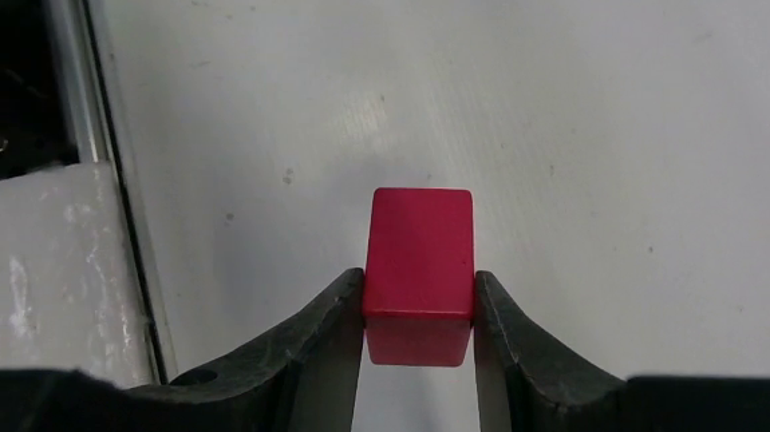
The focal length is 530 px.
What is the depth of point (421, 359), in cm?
16.1
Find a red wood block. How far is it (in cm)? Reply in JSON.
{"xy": [418, 250], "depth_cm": 14.4}
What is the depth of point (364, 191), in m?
0.312
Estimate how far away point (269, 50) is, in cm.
32.9
